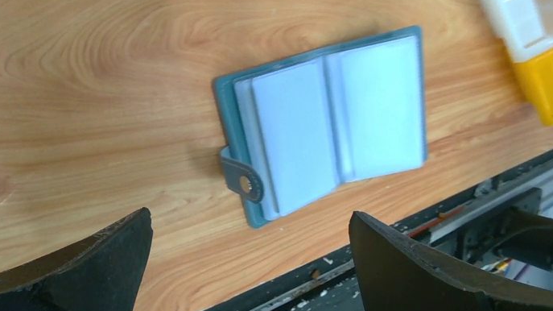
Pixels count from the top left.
- how far is the card holder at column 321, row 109 in front of gripper along the direction its pointing
- 106mm
- Say whether the arm needs to shift left or right to align with the card holder.
- right
